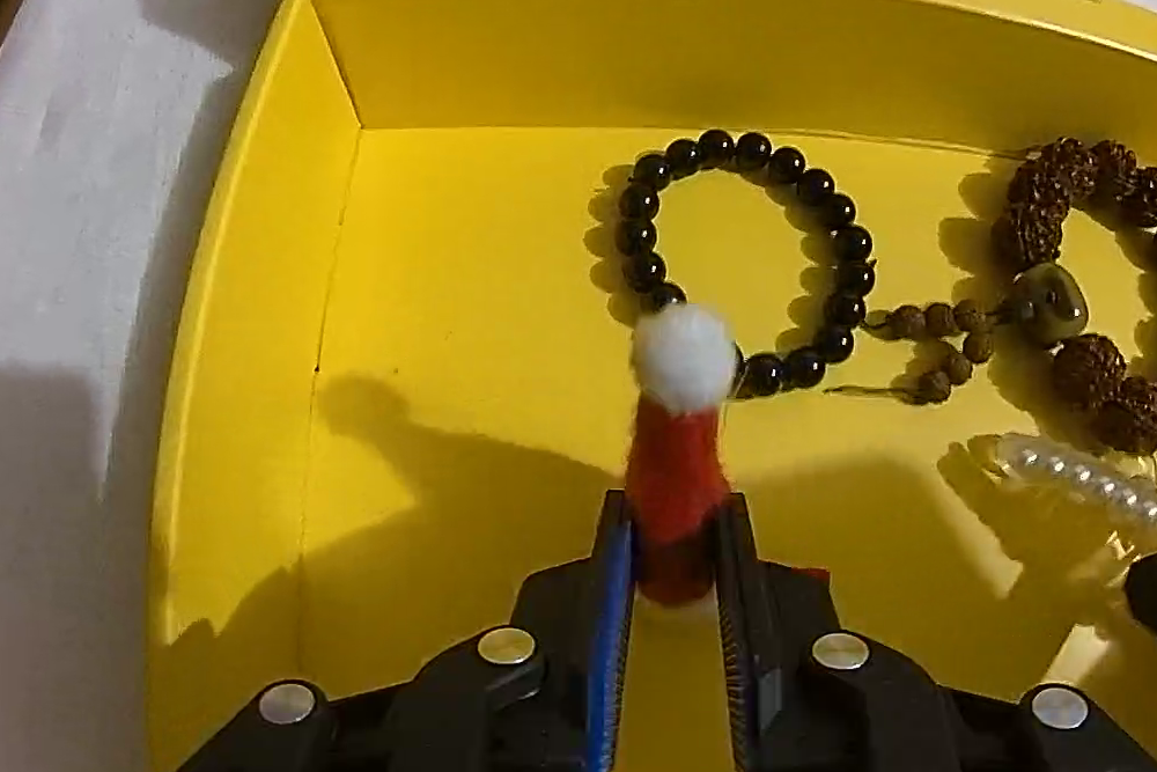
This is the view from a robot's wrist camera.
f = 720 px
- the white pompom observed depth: 0.09 m
